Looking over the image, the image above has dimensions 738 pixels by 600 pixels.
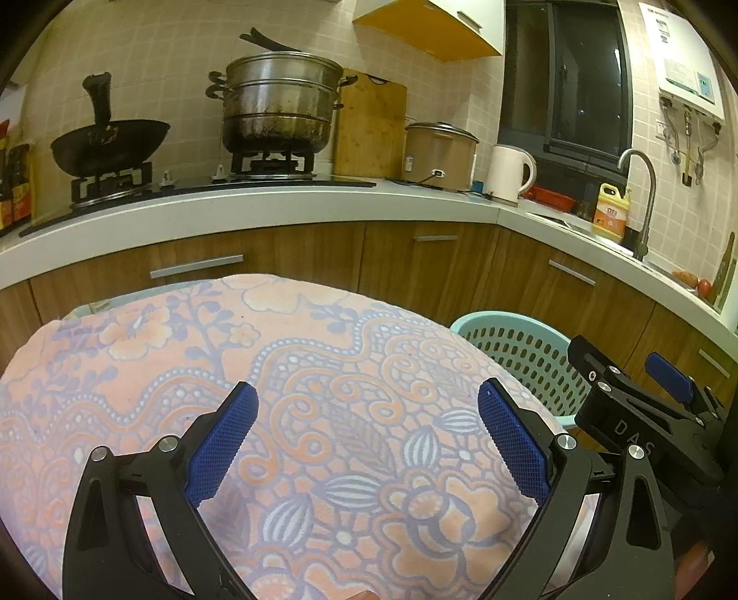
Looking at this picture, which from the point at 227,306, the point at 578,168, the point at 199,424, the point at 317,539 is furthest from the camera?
the point at 578,168

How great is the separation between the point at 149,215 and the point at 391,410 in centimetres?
36.6

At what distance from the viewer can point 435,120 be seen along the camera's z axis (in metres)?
1.124

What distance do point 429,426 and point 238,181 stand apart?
1.637ft

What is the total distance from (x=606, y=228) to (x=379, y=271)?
0.954 metres

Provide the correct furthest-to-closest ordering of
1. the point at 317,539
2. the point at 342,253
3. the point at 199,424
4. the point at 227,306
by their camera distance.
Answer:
the point at 342,253 → the point at 227,306 → the point at 317,539 → the point at 199,424

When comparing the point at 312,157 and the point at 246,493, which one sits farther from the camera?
the point at 312,157

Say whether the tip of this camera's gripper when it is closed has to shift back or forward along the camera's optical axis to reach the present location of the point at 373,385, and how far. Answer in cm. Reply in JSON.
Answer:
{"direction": "forward", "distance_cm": 9.0}

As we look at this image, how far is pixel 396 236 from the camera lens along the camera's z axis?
1.849 feet

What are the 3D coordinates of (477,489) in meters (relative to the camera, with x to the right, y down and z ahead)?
(0.070, 0.119, 0.146)

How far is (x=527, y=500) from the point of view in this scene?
13.6cm

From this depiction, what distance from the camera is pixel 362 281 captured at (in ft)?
1.861

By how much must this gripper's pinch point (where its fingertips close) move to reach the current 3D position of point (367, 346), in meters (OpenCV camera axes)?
(-0.001, 0.003, 0.133)

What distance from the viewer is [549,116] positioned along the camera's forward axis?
930 millimetres

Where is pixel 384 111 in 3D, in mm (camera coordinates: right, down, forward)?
(66, -795, 963)

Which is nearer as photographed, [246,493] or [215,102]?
[246,493]

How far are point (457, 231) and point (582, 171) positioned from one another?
87.7cm

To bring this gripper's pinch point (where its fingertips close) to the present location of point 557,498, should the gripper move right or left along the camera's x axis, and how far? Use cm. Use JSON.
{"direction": "right", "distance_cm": 4.4}

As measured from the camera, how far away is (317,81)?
0.489 meters

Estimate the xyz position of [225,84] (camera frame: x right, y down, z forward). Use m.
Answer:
(-0.340, -0.523, 0.451)

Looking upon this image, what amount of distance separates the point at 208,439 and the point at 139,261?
1.195 ft

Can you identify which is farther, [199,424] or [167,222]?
[167,222]

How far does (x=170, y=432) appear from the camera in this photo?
142 millimetres

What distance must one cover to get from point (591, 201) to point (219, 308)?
4.557 feet

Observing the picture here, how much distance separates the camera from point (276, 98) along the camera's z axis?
1.537 feet

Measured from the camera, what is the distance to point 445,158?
84.4 cm

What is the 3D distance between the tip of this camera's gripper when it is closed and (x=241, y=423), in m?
0.062
